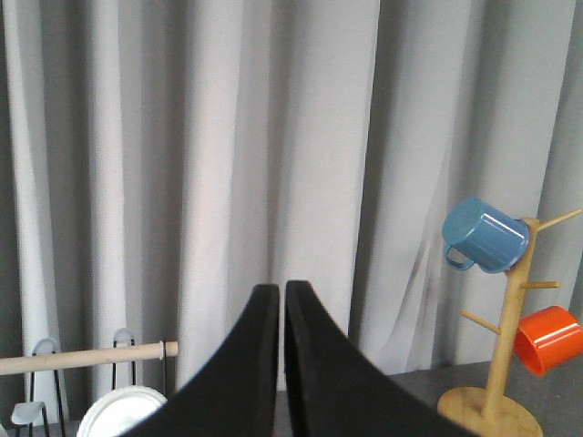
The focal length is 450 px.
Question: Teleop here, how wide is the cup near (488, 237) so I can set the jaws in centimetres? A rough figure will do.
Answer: 10 centimetres

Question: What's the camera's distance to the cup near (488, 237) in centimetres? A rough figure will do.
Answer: 51 centimetres

